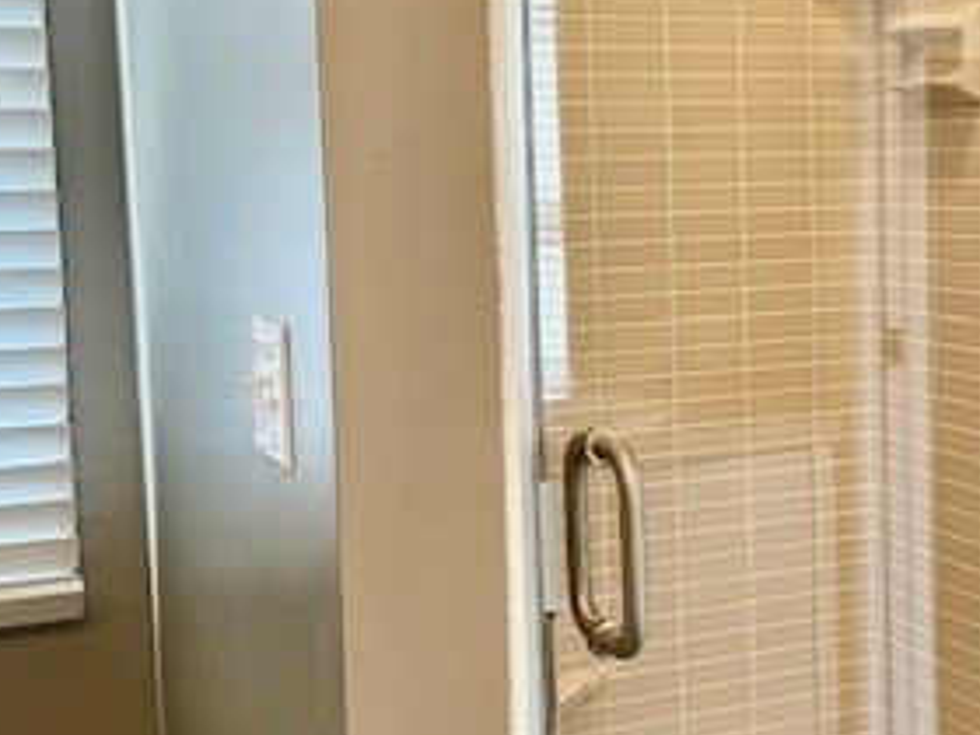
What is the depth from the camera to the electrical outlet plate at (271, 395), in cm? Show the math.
Opposite edges: (269, 317), (275, 467)
True size across the view ~ 12.6 cm
Apparent size = sqrt((275 - 269)**2 + (467 - 317)**2) = 150 px
Focal length ~ 1560 px
Distance from the camera = focal length * true size / apparent size = 1560 * 12.6 / 150 = 131.0 cm
